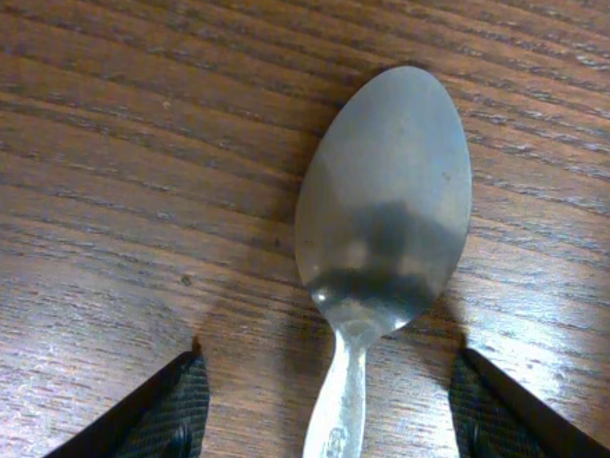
Determine the displacement, expressed in the gripper frame, that brings the fingertips to the spoon seen at (383, 202).
Right: 9 mm, then up: 42 mm, then back: 4 mm.

Figure out the distance from the fingertips to the shiny metal handle seen at (335, 431).
12 mm.

